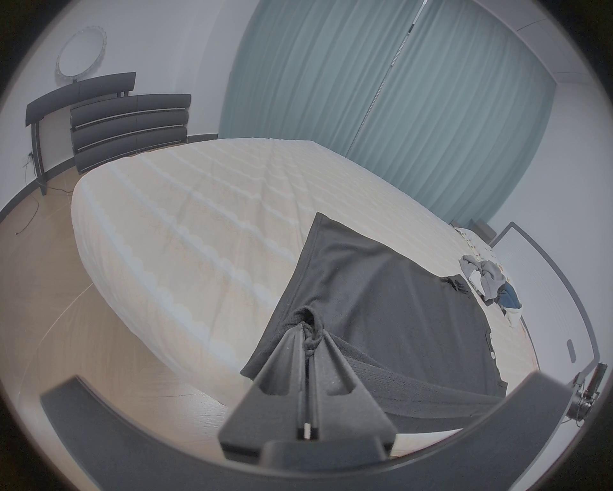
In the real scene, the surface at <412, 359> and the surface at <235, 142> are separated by 77 centimetres, point to point.
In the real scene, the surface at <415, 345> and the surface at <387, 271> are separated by 14 centimetres, point to point.
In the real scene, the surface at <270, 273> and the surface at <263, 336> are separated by 8 centimetres, point to point.
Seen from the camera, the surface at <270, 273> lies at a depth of 21 centimetres.
